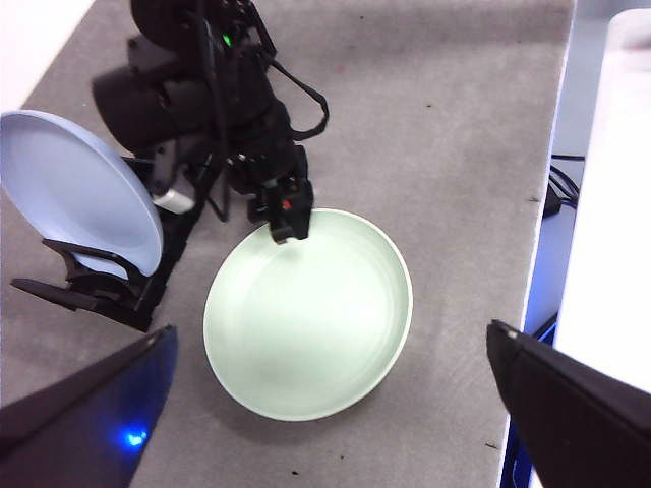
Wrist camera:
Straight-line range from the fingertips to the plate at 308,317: 0.310 m.
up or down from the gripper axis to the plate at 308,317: Down.
